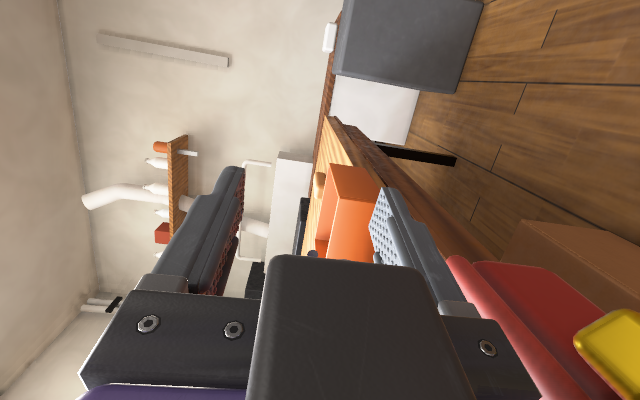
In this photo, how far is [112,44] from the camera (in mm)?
2493

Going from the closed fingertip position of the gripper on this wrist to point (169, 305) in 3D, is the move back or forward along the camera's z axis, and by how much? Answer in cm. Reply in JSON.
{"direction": "back", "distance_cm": 9.2}

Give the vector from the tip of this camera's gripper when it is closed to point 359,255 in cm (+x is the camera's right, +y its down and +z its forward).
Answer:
(6.6, 8.7, 29.1)

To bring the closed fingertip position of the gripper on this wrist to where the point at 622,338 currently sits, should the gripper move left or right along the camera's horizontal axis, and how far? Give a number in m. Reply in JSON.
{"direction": "right", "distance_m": 0.079}

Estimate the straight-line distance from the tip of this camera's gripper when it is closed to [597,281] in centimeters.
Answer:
71.7

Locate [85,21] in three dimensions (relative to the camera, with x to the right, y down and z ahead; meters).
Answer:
(-1.985, -1.511, 2.452)

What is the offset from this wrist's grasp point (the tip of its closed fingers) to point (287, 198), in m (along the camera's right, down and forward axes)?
(-0.306, -0.014, 2.609)

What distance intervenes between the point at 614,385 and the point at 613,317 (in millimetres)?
16

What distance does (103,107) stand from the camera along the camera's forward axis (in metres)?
2.722

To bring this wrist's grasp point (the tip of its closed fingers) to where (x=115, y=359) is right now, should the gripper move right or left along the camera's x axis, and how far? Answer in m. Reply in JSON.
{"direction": "left", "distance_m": 0.034}

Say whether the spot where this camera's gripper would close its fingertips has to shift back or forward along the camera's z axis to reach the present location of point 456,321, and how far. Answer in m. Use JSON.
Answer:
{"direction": "back", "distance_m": 0.082}

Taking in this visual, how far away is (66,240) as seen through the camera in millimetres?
2861

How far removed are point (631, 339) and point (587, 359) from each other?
0.43 inches

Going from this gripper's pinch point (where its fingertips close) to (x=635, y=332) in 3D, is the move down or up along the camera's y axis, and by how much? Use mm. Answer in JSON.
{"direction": "down", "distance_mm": 33}

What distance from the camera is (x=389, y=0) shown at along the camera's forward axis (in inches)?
60.16

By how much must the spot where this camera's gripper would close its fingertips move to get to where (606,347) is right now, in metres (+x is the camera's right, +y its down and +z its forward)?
(0.076, 0.037, -0.086)

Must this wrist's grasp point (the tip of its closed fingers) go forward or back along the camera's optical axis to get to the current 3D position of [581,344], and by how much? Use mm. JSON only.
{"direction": "back", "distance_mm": 82}

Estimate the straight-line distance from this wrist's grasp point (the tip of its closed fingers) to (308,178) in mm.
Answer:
2552

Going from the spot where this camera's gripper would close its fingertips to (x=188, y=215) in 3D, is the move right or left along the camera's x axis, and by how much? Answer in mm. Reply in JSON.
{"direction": "left", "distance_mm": 44}
